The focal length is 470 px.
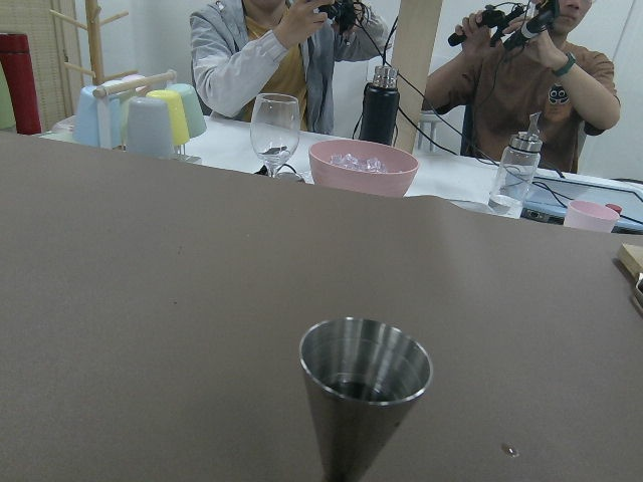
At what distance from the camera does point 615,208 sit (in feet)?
2.805

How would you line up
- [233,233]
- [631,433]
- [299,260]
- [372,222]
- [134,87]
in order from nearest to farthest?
[631,433] < [299,260] < [233,233] < [372,222] < [134,87]

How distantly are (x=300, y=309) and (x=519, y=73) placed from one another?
1.339 m

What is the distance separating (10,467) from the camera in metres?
0.233

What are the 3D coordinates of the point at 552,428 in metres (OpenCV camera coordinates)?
(0.147, 0.118, 0.299)

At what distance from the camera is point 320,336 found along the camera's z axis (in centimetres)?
18.0

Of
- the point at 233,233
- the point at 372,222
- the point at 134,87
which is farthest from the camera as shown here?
the point at 134,87

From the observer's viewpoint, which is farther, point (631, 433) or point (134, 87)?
point (134, 87)

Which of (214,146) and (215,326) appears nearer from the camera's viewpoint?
(215,326)

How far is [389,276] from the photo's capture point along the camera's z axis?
445 mm

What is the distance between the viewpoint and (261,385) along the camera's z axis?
0.304m

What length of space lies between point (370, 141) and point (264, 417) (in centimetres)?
78.6

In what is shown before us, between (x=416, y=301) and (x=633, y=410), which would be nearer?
(x=633, y=410)

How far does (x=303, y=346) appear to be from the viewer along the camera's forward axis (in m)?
0.170

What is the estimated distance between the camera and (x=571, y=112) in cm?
141.4

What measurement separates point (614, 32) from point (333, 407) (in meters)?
2.593

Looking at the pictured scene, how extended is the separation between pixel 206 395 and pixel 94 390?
0.067m

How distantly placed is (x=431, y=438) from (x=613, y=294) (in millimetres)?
295

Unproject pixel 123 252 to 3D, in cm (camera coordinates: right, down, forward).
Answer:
(-18.3, 0.8, 43.0)

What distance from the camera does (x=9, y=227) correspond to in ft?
1.468

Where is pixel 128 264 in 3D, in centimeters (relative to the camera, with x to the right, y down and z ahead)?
(-17.1, 1.8, 41.2)

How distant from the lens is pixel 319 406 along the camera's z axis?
15.8cm

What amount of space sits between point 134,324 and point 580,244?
1.652 ft
